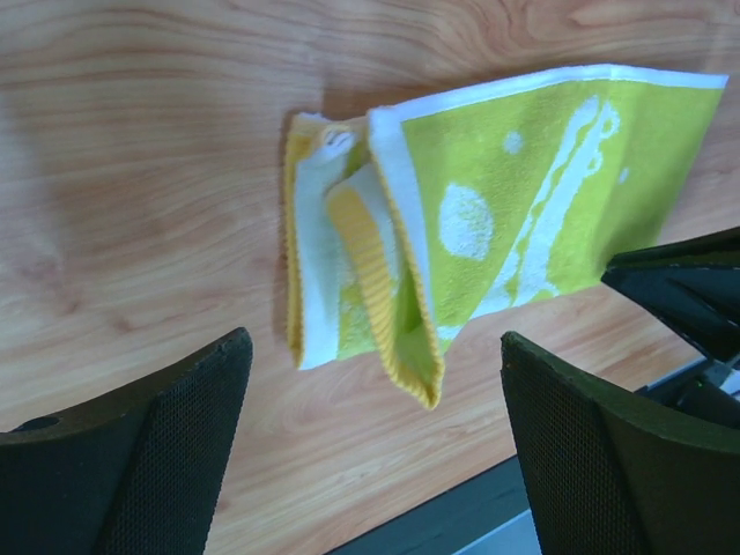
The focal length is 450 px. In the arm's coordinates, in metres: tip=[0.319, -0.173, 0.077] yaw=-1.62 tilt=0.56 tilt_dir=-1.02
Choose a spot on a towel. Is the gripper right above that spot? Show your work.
Towel: at (441, 211)
Going straight down, the gripper lands at: (316, 269)
Offset right in the picture ≈ 0.056 m
Offset up in the picture ≈ 0.018 m
Picture right, in the arm's axes = (cos(yaw), sin(yaw)) = (cos(-1.62), sin(-1.62)) = (-0.049, -0.999)
Picture up, in the arm's axes = (-sin(yaw), cos(yaw)) = (0.999, -0.049)
Move = offset right × picture right + offset up × picture up = 0.056 × (-0.049, -0.999) + 0.018 × (0.999, -0.049) = (0.015, -0.057) m
Target = tip + move = (0.319, -0.173) + (0.015, -0.057) = (0.334, -0.230) m
Distance to move = √(0.015² + (-0.057)²) = 0.059 m
Lined up (within 0.02 m)? 0.059 ≥ 0.02, so no
